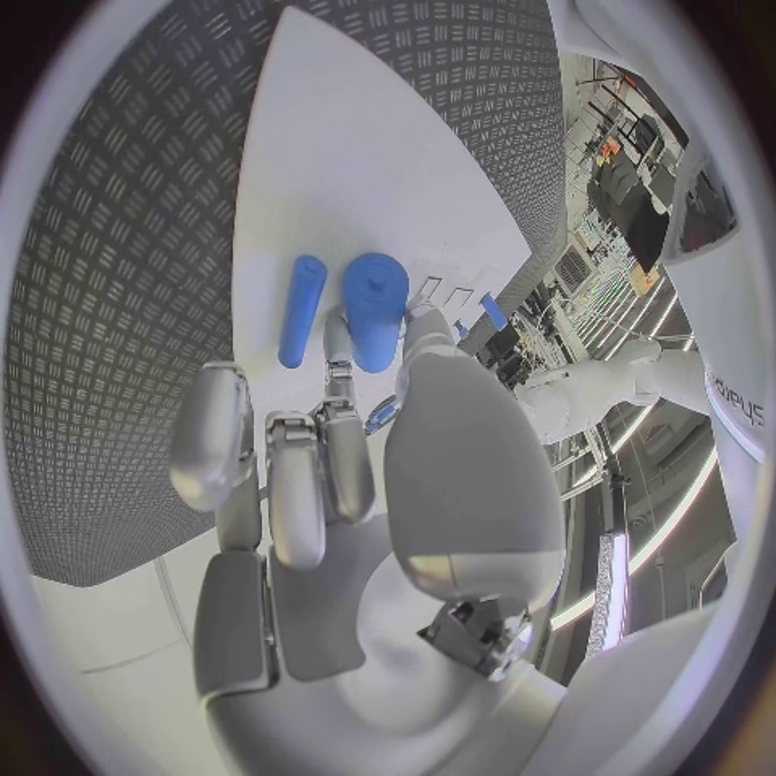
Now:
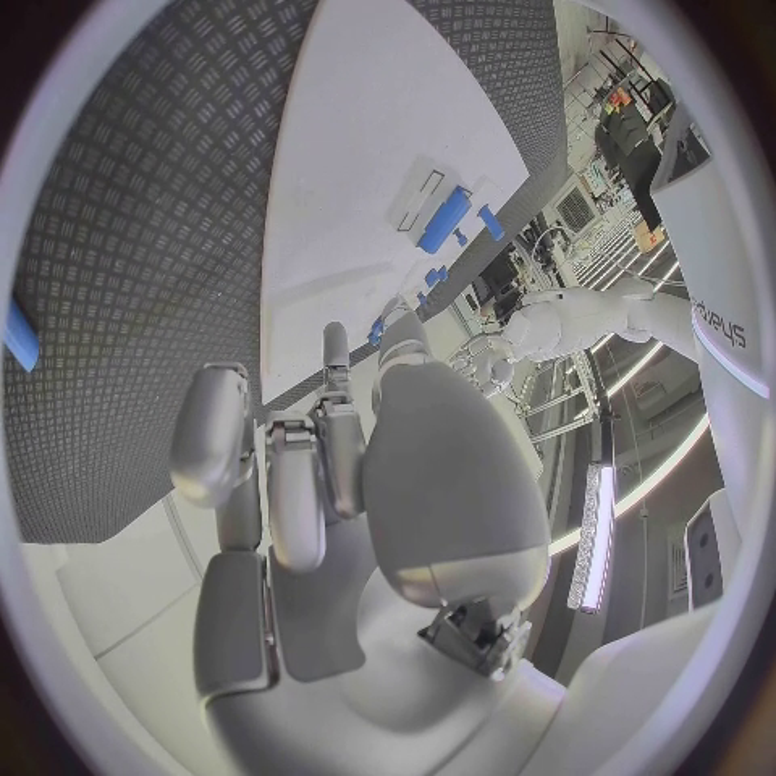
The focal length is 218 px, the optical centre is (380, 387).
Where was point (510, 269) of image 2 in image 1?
[511, 333]
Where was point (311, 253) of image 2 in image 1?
[291, 373]
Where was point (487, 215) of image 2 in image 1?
[488, 302]
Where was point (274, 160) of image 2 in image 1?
[233, 289]
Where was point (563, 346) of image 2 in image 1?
[571, 427]
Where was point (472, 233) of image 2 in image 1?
[473, 320]
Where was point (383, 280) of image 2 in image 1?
[379, 380]
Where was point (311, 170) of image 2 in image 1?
[279, 296]
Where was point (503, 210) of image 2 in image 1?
[504, 293]
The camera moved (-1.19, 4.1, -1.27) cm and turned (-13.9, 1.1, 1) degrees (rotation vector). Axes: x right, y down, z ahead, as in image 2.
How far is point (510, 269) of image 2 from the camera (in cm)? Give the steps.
In image 1: (511, 333)
Lens distortion: too large to triangulate
Estimated depth ≈ 148.1 cm
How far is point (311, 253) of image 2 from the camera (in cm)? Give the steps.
In image 1: (291, 373)
Lens distortion: too large to triangulate
Estimated depth ≈ 14.9 cm
